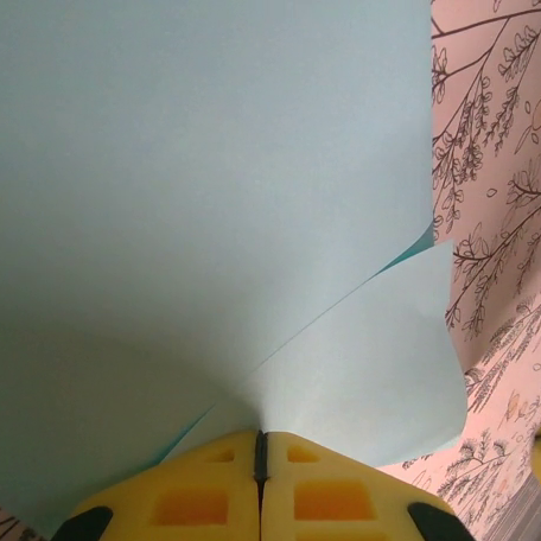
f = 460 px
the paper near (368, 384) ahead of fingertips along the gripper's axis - 2 cm
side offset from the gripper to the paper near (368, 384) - Right by 3 cm
